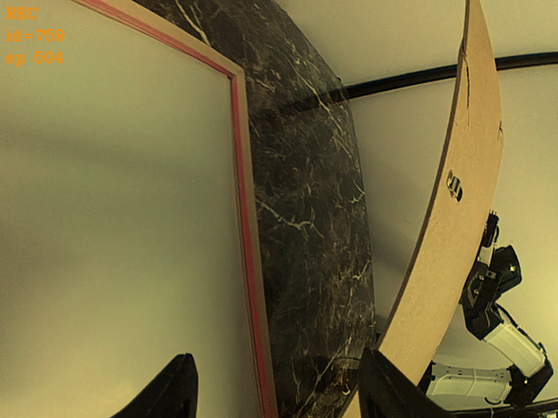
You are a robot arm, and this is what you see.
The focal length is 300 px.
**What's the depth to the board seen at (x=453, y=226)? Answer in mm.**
approximately 150 millimeters

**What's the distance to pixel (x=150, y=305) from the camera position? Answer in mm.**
approximately 167 millimeters

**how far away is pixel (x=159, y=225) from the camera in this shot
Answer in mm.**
approximately 184 millimeters

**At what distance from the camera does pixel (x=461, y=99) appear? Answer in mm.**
approximately 113 millimeters

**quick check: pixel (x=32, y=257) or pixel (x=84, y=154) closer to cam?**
pixel (x=32, y=257)

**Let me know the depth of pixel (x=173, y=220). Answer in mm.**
approximately 195 millimeters

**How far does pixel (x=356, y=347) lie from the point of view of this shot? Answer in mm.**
approximately 543 millimeters

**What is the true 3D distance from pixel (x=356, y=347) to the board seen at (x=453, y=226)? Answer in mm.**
approximately 478 millimeters

